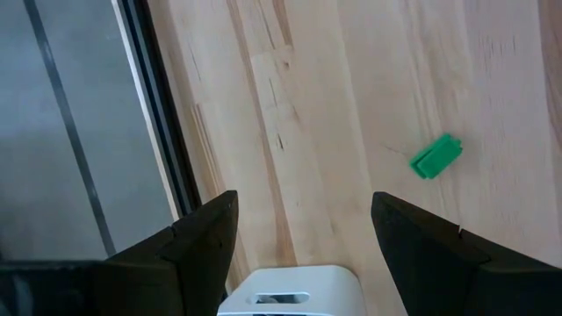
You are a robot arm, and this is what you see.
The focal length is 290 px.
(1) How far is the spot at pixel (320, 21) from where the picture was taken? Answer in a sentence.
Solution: The depth of the spot at pixel (320, 21) is 24.3 centimetres.
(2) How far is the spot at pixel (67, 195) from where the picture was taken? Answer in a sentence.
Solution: The depth of the spot at pixel (67, 195) is 163.7 centimetres.
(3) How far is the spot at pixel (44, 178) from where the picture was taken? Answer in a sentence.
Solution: The depth of the spot at pixel (44, 178) is 166.5 centimetres.
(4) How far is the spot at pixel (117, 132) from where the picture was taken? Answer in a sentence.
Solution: The depth of the spot at pixel (117, 132) is 139.9 centimetres.
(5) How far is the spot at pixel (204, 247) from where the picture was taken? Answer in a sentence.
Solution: The depth of the spot at pixel (204, 247) is 7.0 centimetres.
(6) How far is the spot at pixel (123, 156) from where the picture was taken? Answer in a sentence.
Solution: The depth of the spot at pixel (123, 156) is 141.6 centimetres.
